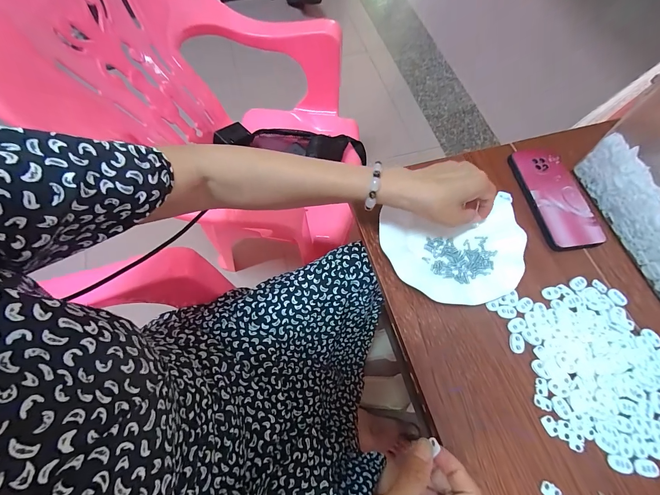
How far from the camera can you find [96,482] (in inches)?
7.02

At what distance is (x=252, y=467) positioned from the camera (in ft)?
1.25

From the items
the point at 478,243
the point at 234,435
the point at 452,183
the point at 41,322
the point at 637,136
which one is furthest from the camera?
the point at 637,136

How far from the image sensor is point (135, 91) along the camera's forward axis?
0.52 metres

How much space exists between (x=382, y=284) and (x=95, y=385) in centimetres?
29.0

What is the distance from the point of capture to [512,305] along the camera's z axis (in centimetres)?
36.3

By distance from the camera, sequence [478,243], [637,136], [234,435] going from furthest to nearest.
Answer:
[637,136], [478,243], [234,435]

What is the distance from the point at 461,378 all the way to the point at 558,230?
250 millimetres

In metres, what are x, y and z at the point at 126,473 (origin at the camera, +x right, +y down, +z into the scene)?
(-0.136, 0.151, 0.194)

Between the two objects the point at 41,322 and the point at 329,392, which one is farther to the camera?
the point at 329,392

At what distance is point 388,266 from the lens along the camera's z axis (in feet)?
1.26

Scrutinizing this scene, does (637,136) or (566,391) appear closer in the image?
(566,391)

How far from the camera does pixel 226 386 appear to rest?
1.230 feet

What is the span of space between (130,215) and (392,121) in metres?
1.20

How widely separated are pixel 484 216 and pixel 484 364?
18.5 cm

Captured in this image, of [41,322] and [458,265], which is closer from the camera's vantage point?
[41,322]

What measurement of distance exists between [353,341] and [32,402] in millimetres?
466

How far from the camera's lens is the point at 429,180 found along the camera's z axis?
322mm

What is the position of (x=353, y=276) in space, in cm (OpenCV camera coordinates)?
(3.9, 4.7, 47.5)

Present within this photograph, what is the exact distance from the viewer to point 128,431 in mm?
201

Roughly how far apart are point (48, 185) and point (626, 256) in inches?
25.20

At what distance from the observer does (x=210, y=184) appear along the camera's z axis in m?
0.30

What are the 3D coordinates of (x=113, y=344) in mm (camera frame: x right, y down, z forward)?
(-157, 70, 210)
